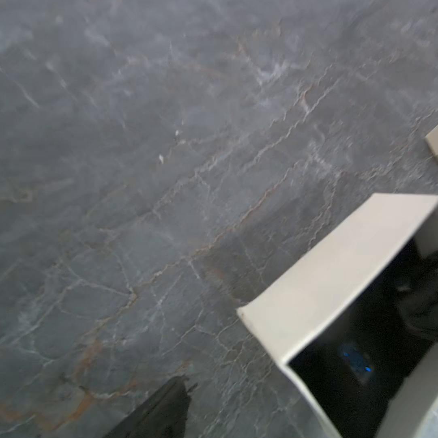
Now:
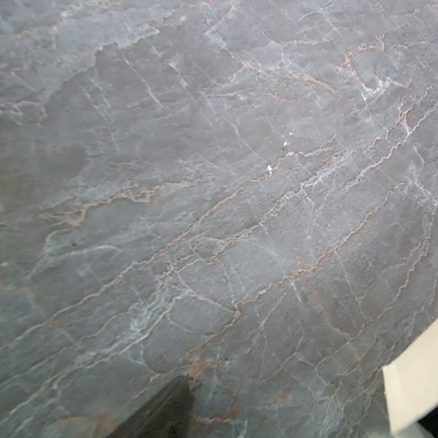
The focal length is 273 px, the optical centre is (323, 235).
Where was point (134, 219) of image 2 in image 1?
[17, 219]
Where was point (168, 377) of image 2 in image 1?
[63, 361]
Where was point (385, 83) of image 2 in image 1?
[281, 67]
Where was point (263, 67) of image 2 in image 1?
[150, 61]
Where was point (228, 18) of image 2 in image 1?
[109, 15]
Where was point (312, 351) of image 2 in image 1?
[213, 322]
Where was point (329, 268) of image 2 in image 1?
[228, 245]
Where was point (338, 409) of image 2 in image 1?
[241, 370]
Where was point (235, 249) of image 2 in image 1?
[127, 237]
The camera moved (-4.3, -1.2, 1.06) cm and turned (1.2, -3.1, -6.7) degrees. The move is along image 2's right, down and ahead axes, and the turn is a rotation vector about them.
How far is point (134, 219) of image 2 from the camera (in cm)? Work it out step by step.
Same point in image 1: (17, 219)
Lens distortion: small
Corrected for the turn = (17, 219) rotated by (-1.2, 3.1, 6.7) degrees = (52, 193)
Parallax in x = 52 - 134 = -82 px
Pixels from centre = 52 - 323 = -271 px
Depth = (focal length * move right - pixels from centre * move ahead) / parallax = (273 * (-4.3) - (-271) * 1.06) / (-82) = (-1173.9 - (-287.26)) / (-82) = -886.64 / (-82) = 10.8 cm
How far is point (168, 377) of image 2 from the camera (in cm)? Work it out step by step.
Same point in image 1: (63, 361)
Lens distortion: small, but non-square pixels can throw off triangulation
Depth: about 9.8 cm
